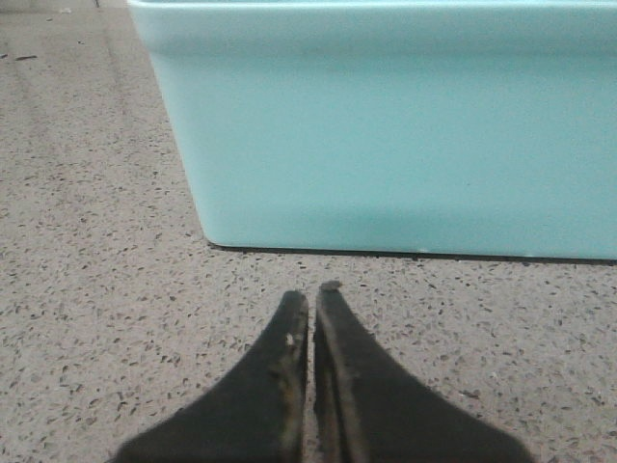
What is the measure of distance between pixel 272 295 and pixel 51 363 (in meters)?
0.079

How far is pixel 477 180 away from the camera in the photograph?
0.175 m

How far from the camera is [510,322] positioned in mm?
175

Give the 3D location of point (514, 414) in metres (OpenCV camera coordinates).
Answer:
(0.063, 0.062, 0.146)

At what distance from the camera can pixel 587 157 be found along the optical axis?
16.7cm

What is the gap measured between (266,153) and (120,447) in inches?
4.08

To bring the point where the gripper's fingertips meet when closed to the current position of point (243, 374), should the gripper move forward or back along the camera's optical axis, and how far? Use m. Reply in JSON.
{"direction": "back", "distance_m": 0.042}

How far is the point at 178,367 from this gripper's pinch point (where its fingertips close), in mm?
66

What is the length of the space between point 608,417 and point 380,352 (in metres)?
0.107

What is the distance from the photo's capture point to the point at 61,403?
15.1cm

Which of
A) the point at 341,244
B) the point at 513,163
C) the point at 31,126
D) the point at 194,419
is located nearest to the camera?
the point at 194,419

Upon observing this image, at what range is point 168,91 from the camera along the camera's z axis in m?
0.163

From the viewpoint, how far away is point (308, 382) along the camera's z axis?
0.328ft

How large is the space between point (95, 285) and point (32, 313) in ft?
0.078

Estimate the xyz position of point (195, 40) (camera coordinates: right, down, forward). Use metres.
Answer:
(-0.035, -0.054, 0.149)

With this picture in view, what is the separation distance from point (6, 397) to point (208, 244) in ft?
0.302

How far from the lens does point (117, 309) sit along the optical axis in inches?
7.22

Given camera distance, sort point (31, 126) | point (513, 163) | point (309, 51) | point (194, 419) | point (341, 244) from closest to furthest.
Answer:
point (194, 419)
point (309, 51)
point (513, 163)
point (341, 244)
point (31, 126)

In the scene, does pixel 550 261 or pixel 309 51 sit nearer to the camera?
pixel 309 51

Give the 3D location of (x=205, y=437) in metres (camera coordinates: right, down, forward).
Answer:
(-0.012, 0.026, 0.055)

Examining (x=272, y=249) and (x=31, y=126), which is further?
(x=31, y=126)

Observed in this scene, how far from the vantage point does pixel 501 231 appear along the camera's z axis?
0.191 meters

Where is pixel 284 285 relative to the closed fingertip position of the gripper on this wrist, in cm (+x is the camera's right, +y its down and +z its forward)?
(-0.9, -0.3, 7.7)

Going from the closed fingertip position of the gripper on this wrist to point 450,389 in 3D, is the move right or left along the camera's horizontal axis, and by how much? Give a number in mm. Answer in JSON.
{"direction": "right", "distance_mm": 46}

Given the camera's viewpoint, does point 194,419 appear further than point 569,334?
No

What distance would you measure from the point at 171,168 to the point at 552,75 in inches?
7.83

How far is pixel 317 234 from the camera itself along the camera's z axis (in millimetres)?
198
